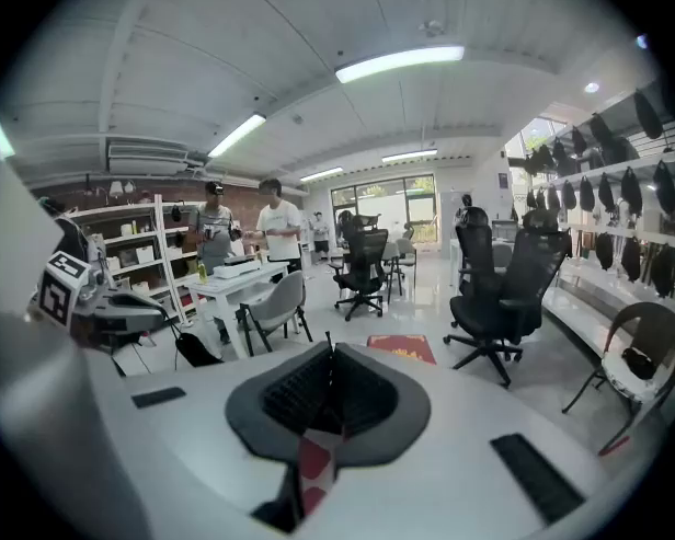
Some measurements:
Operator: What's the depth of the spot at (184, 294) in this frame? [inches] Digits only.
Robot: 91.4
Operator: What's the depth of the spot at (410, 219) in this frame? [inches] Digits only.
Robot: 179.9
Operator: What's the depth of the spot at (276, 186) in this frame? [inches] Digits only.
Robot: 58.8
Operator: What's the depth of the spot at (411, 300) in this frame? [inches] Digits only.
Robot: 85.0
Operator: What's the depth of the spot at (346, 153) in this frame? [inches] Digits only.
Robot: 121.2
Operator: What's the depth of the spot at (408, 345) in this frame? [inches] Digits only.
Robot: 16.6
